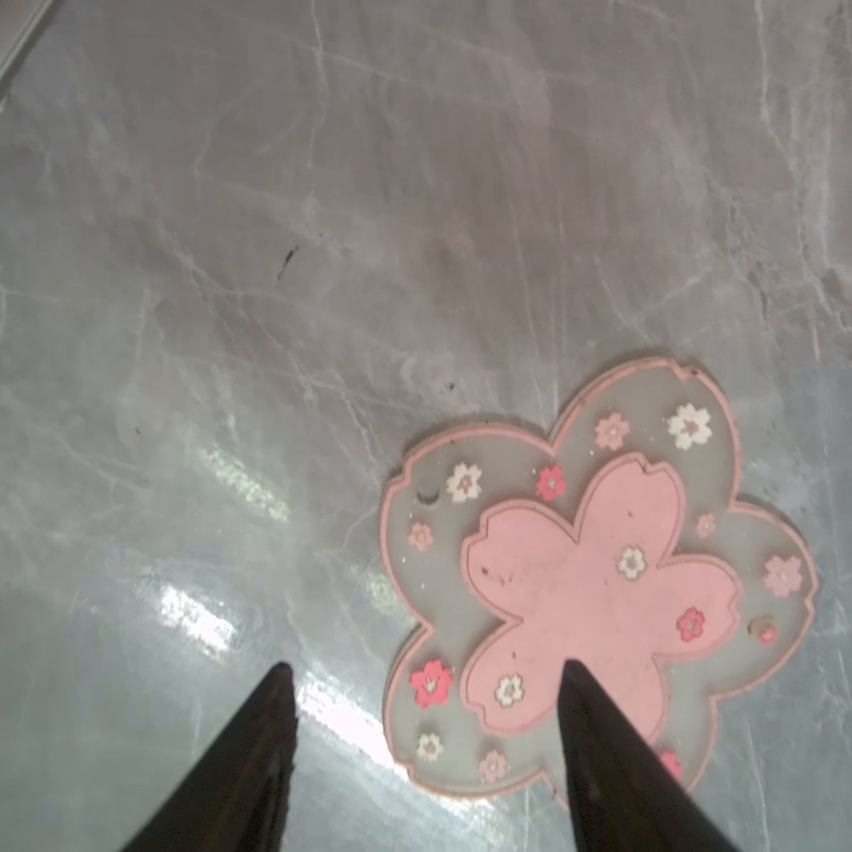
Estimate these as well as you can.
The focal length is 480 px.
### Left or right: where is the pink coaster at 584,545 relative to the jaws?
Right.

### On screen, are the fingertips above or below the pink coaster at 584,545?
Below.

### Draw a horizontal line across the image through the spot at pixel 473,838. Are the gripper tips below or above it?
Above.

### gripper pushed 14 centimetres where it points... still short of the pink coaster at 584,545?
No.

